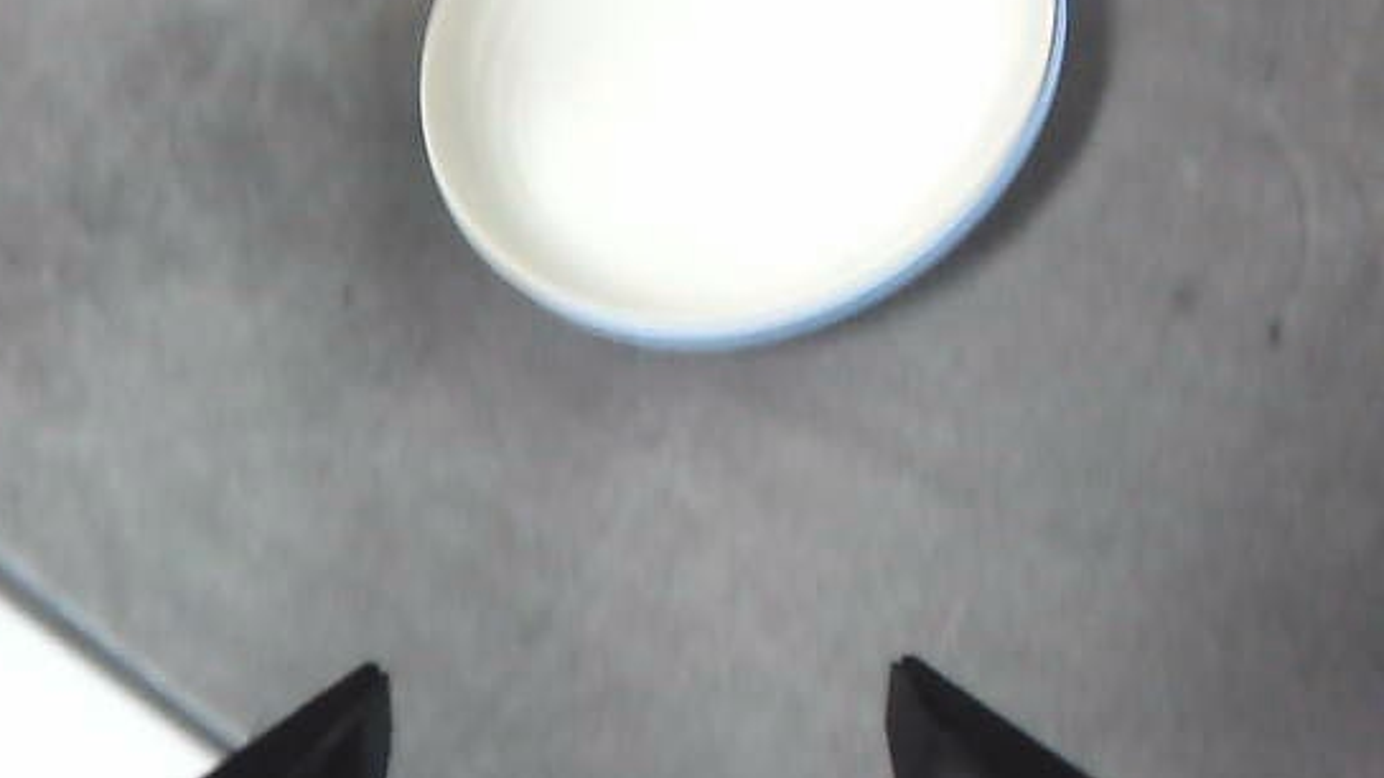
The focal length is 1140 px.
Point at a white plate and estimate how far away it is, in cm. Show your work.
Pixel: (741, 57)
Edges: (421, 83), (1057, 83)
Apparent size = 1057 - 421 = 636 px
Real size ≈ 20.6 cm
Distance = focal length * real size / apparent size = 1140 * 20.6 / 636 = 36.9 cm
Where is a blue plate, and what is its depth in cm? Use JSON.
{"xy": [1016, 163], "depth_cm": 32.3}
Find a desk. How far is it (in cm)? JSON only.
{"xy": [642, 552], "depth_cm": 35.3}
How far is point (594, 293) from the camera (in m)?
0.36
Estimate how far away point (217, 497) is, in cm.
41.6
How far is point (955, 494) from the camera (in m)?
0.32
